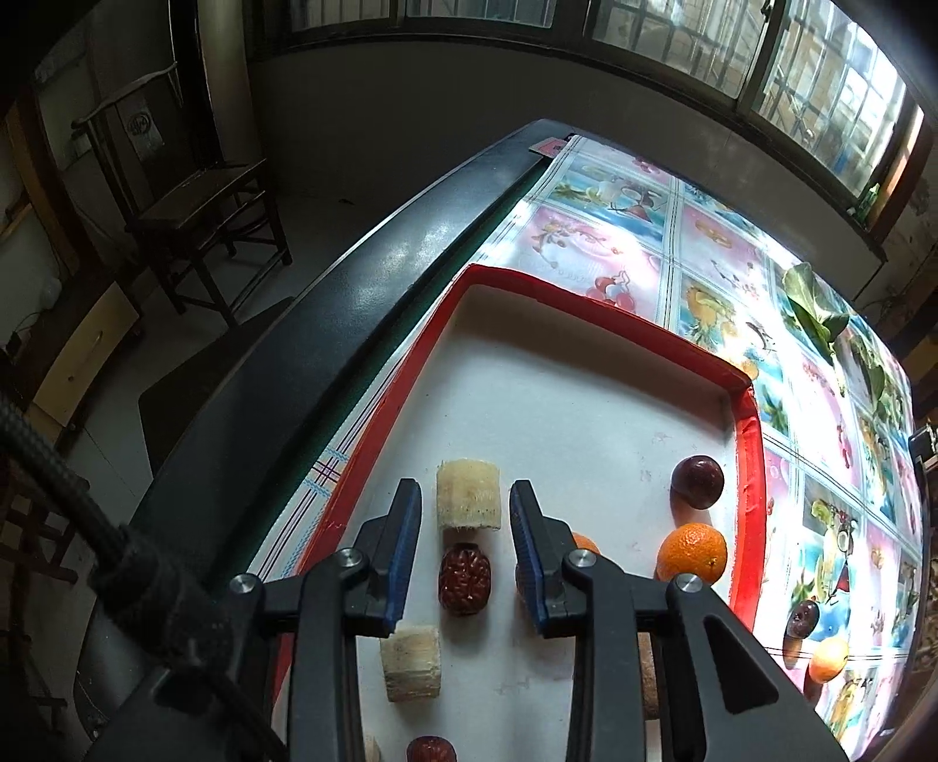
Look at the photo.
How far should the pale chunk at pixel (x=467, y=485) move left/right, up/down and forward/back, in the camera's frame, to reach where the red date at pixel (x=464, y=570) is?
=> Left: 0.1 inches; down: 1.2 inches; back: 0.4 inches
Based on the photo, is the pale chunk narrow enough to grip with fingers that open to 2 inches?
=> Yes
